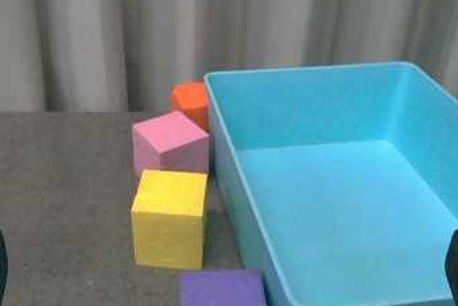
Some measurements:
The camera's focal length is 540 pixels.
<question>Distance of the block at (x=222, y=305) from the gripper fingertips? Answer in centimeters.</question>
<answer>28.1 cm</answer>
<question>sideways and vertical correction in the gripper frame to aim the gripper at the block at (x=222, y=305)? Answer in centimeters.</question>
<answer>right by 2.6 cm, down by 21.7 cm</answer>
